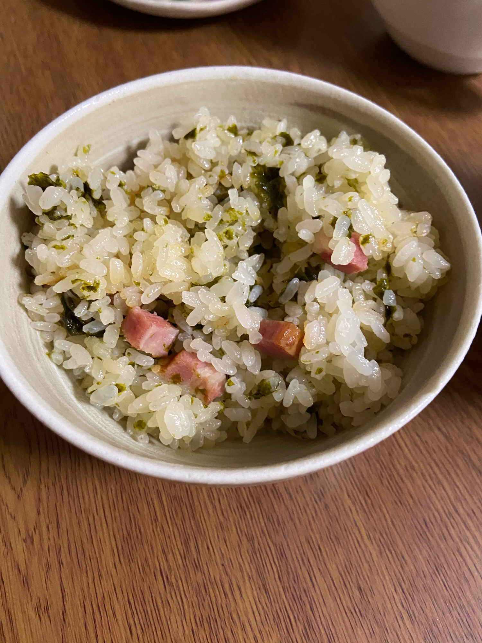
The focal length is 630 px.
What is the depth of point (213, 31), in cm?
22.2
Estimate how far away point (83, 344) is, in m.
0.151
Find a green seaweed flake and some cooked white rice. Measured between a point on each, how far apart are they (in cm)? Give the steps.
Green seaweed flake: pixel (270, 187), depth ≈ 16.5 cm
Cooked white rice: pixel (231, 277), depth ≈ 15.4 cm
Difference in the image plane ≈ 2.6 cm
Depth difference = 16.5 - 15.4 = 1.1 cm
Total distance = √(difference in the image plane² + depth difference²) = √(2.6² + 1.1²) = 2.8 cm
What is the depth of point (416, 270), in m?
0.149
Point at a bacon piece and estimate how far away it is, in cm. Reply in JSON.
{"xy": [193, 375], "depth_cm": 14.7}
